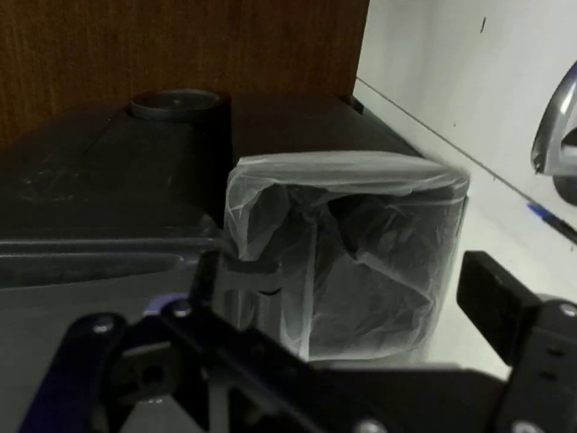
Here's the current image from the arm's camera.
Report the depth value at the spot at x=306, y=240. Answer: 0.980 meters
Estimate the distance that separates the spot at x=357, y=81 and the bin at x=42, y=180. Answer: 1.002 meters
Let me know the depth of the bin at x=42, y=180. Answer: 0.697 meters
How far off is the spot at x=293, y=273 from whoever took this picture? Answer: 0.898 meters
Out of the spot at x=357, y=81 and the spot at x=255, y=368, which one is the farther away? Answer: the spot at x=357, y=81
Give me the range from the camera to the spot at x=559, y=341. Answer: 0.099 meters
Identify the one closer to the camera: the spot at x=514, y=377 or the spot at x=408, y=115. Answer: the spot at x=514, y=377
